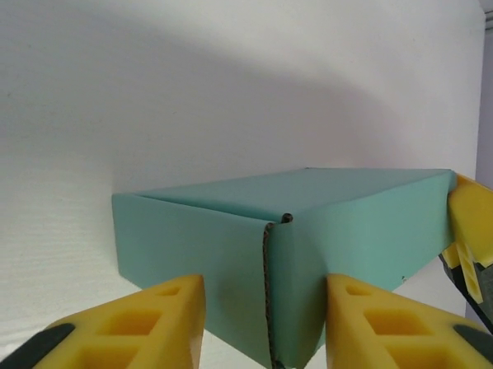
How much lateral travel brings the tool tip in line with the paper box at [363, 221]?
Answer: right: 1.2 in
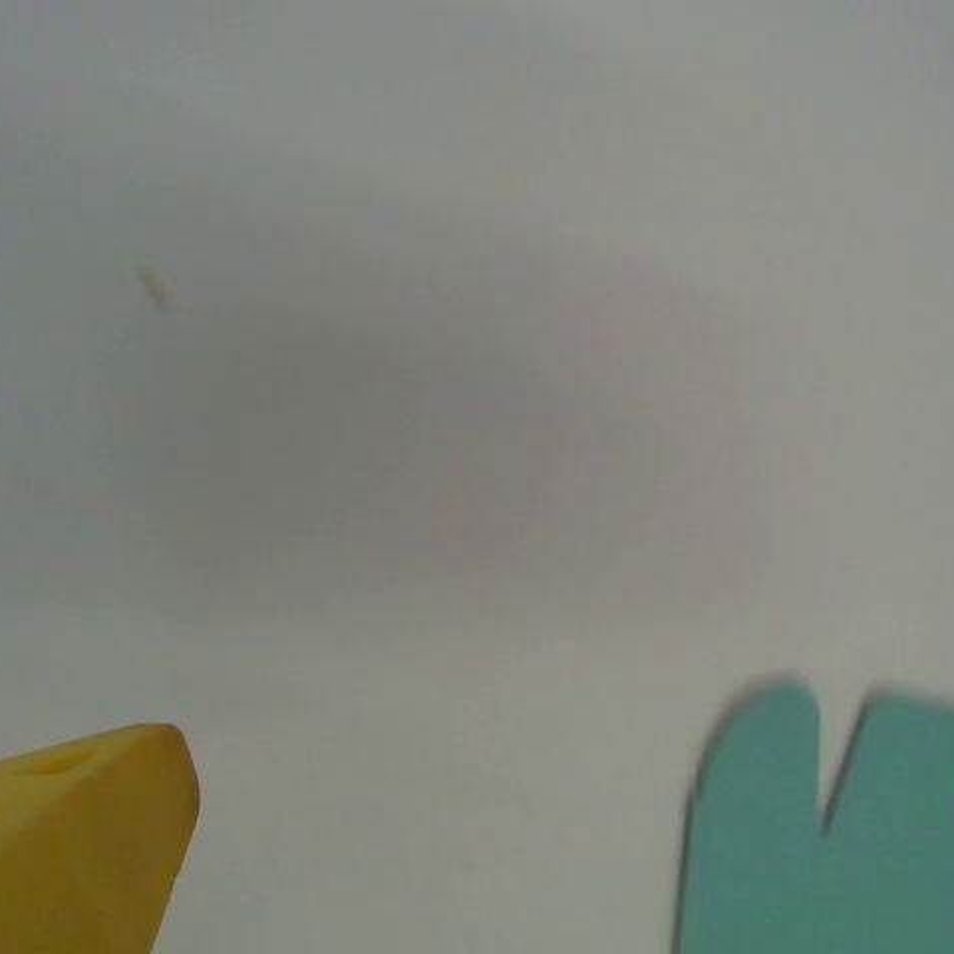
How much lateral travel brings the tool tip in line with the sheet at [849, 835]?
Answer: right: 2.7 in
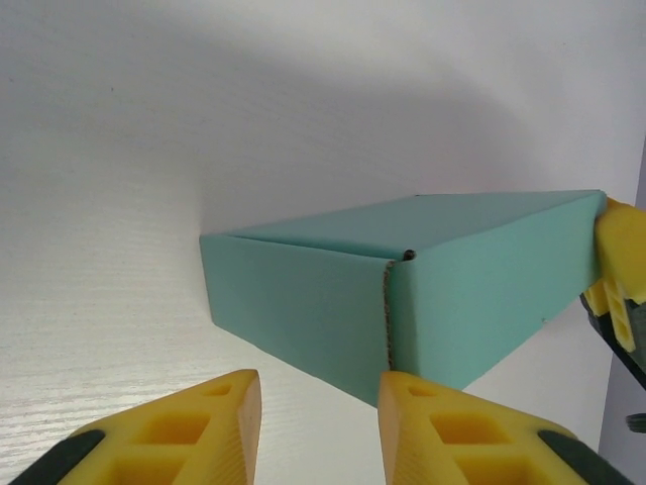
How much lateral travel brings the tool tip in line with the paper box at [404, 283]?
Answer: right: 0.7 in
